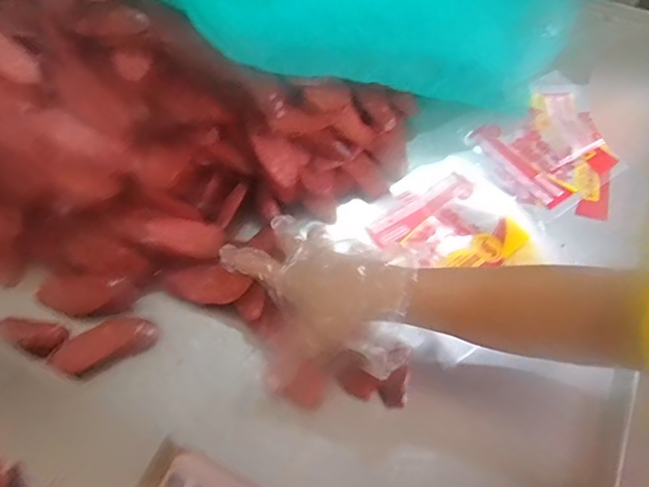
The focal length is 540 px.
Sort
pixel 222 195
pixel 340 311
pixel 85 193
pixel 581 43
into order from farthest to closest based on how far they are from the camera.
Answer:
pixel 581 43 → pixel 222 195 → pixel 85 193 → pixel 340 311

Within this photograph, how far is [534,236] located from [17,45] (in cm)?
53.2

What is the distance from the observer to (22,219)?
0.547 m

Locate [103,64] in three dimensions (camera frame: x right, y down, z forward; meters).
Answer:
(-0.203, -0.165, 0.493)

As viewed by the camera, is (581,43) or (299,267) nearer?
(299,267)

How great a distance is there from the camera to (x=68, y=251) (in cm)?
55.1

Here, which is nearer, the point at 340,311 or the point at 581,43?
the point at 340,311

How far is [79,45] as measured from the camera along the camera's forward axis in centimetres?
48.9

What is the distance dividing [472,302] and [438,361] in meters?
0.124

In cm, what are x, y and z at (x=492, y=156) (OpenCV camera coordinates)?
(19.8, -10.2, 61.7)

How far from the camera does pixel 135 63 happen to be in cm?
49.3

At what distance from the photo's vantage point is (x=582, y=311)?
0.368 m

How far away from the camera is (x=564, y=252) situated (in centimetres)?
55.1

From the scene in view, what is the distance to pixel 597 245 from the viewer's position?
0.558 metres

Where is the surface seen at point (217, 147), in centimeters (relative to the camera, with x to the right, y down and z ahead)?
(-10.8, -9.8, 54.4)

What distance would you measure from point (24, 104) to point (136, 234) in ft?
0.494

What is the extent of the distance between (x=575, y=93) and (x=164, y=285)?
21.70 inches

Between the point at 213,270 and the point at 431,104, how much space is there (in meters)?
0.317

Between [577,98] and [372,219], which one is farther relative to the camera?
[577,98]

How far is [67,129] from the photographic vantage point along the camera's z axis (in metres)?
0.497

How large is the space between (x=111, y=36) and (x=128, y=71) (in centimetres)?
3.4

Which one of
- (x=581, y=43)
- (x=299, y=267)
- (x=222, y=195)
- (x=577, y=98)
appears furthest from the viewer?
(x=581, y=43)

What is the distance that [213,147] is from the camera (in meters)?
0.544
